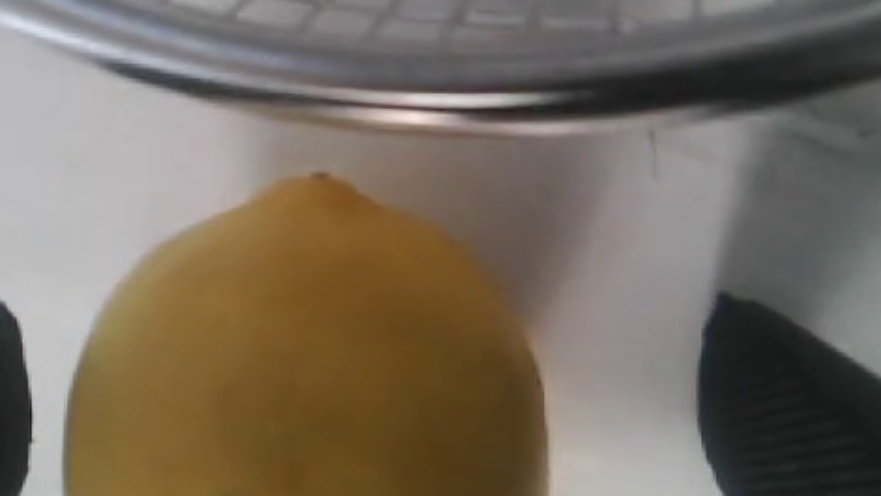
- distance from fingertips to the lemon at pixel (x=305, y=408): 1 inch.
